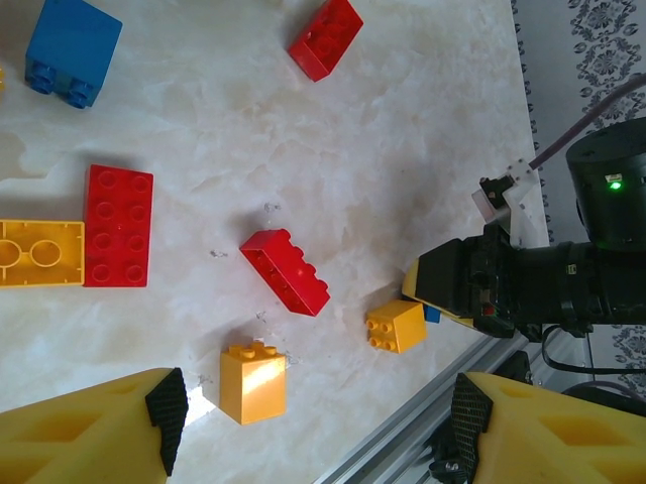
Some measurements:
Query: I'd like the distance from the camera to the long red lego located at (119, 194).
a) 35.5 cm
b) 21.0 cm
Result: b) 21.0 cm
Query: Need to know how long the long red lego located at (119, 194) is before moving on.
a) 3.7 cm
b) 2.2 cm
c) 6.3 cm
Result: c) 6.3 cm
